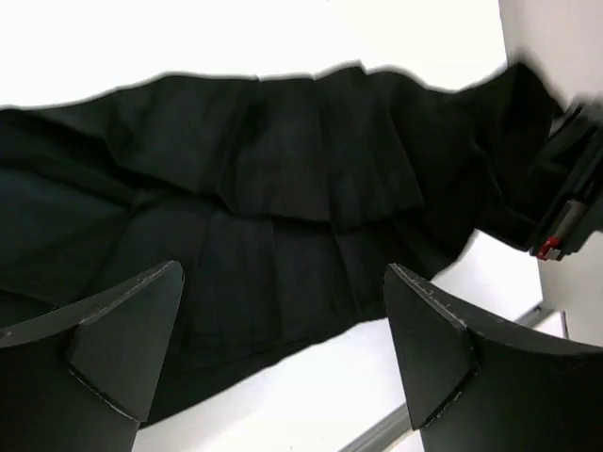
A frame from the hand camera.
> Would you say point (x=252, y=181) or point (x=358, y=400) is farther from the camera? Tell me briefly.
I'd go with point (x=358, y=400).
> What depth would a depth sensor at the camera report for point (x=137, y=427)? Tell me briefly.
11.2 cm from the camera.
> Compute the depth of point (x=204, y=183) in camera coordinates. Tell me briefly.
30.6 cm from the camera.
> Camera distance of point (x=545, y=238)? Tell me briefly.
Its depth is about 25.5 cm.
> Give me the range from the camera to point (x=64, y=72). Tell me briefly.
Roughly 25.6 cm from the viewpoint.
